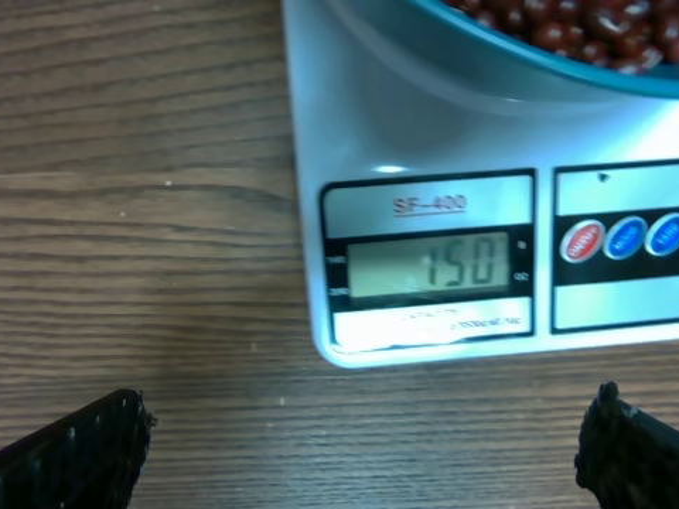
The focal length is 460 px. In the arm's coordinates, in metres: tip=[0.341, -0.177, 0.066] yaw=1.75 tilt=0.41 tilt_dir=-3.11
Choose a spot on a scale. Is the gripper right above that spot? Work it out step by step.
Scale: pixel (341, 127)
Going straight down, the gripper lands at: (359, 347)
Error right in the image ≈ -0.007 m
Error up in the image ≈ 0.070 m
Image right, in the arm's axes = (cos(yaw), sin(yaw)) = (cos(1.75), sin(1.75)) = (-0.178, 0.984)
Image up, in the arm's axes = (-sin(yaw), cos(yaw)) = (-0.984, -0.178)
Move = error right × image right + error up × image up = -0.007 × (-0.178, 0.984) + 0.070 × (-0.984, -0.178) = (-0.068, -0.019) m
New position = tip + move = (0.341, -0.177) + (-0.068, -0.019) = (0.273, -0.196) m
Distance to move = √((-0.068)² + (-0.019)²) = 0.071 m
Lined up (within 0.02 m)? 0.071 ≥ 0.02, so no
